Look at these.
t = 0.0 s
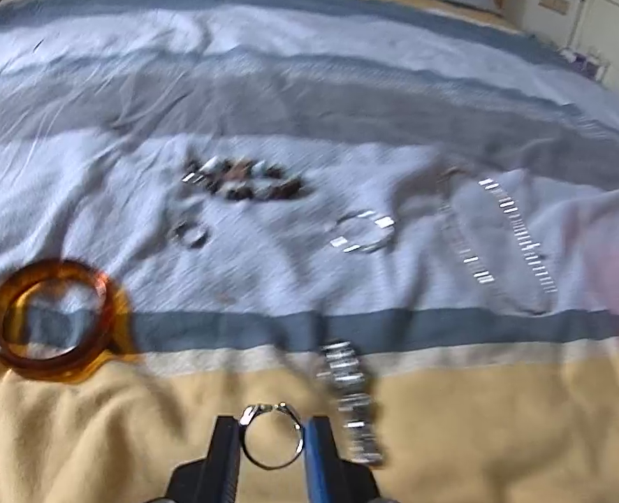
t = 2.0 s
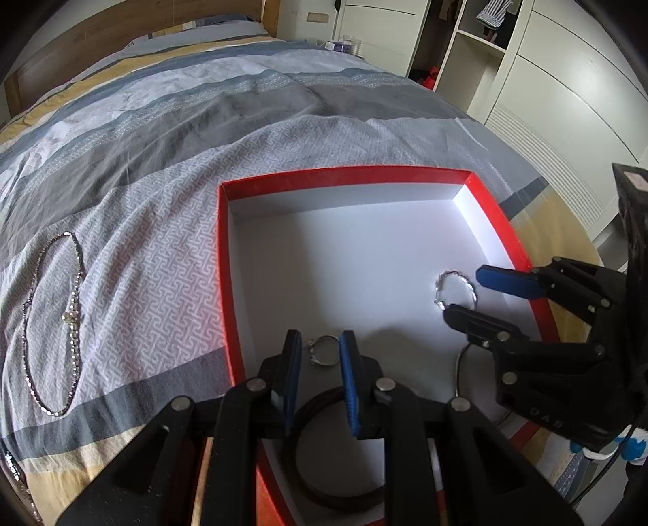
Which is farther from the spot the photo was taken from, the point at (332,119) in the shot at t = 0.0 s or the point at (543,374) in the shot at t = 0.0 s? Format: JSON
{"estimate": "point at (332,119) in the shot at t = 0.0 s"}
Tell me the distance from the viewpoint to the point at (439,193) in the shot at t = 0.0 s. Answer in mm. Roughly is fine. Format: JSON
{"estimate_mm": 332}
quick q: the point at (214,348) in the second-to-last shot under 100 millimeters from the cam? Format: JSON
{"estimate": false}
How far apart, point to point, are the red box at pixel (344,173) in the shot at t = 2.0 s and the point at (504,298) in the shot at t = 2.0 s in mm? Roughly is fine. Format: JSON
{"estimate_mm": 165}
